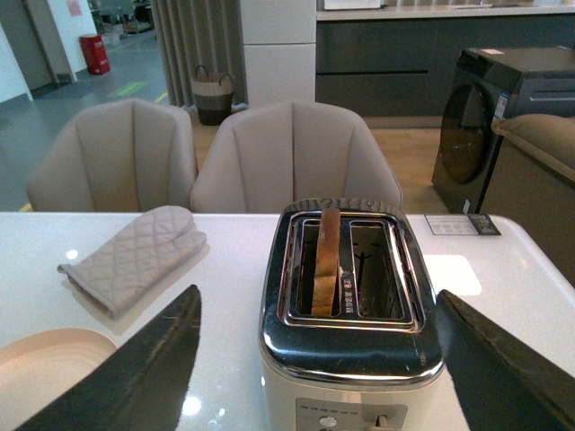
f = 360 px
1. Is the tool tip left of the toaster? True or false?
True
2. Does the end effector have to travel left to line up with the bread? True or false?
False
3. Gripper-frame vertical error to the toaster (inches)?
About 6.0 inches down.
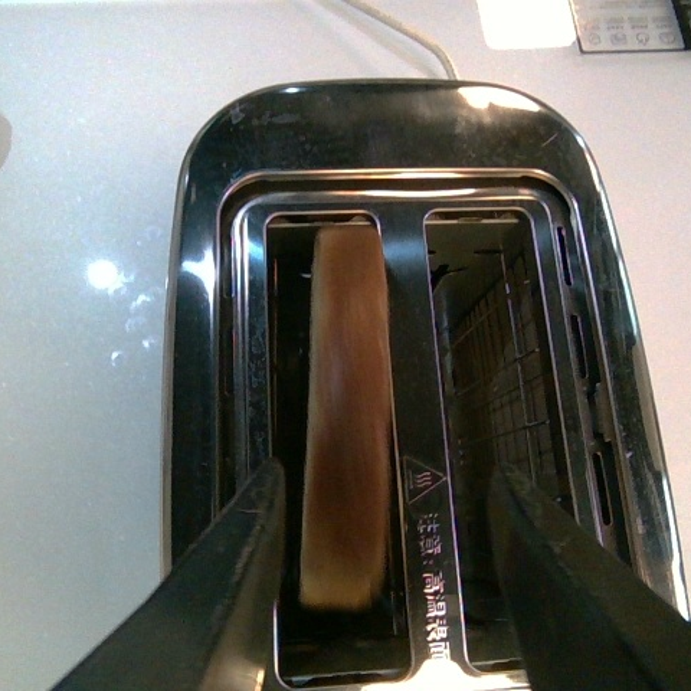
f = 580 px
4. Is the tool tip left of the toaster at [210, 202]? True or false?
False
5. Gripper-frame vertical error to the toaster at [210, 202] (inches)?
About 0.7 inches up.
